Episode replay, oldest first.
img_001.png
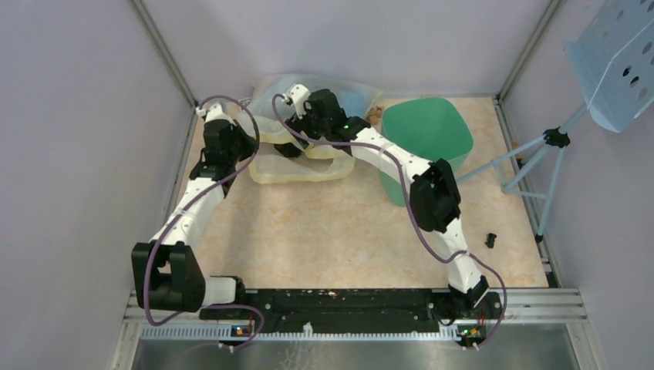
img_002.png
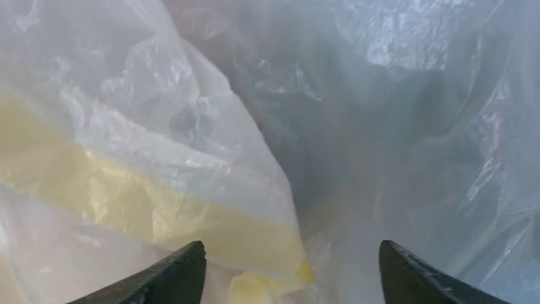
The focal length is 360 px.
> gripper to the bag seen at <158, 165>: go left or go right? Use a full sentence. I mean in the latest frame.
The bag seen at <158, 165> is positioned to the gripper's left.
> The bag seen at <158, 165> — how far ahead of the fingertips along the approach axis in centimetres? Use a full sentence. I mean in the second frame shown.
Along the tool axis, the bag seen at <158, 165> sits beyond the tool tip by 1.7 cm.
